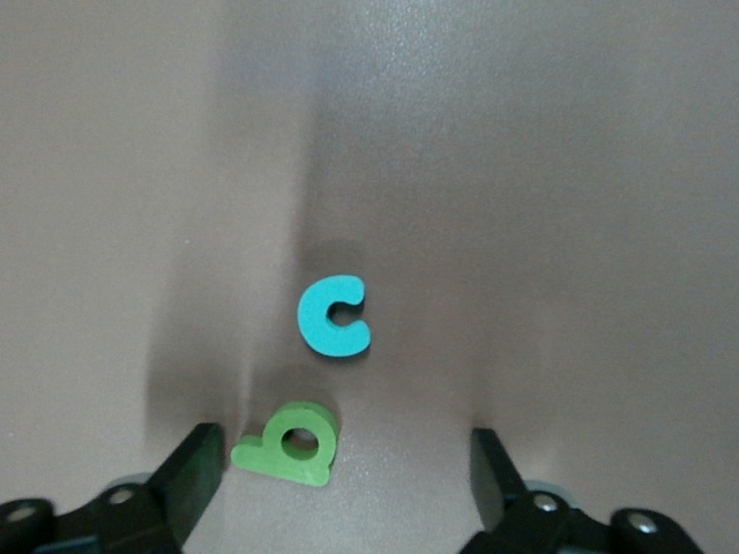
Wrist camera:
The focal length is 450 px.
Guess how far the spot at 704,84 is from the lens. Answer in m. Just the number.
0.135
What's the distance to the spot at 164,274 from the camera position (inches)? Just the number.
5.8
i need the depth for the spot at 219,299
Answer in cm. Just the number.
14.6
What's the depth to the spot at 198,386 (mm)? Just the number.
148
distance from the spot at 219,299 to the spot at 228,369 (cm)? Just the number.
2.3
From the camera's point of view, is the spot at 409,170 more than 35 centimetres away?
No
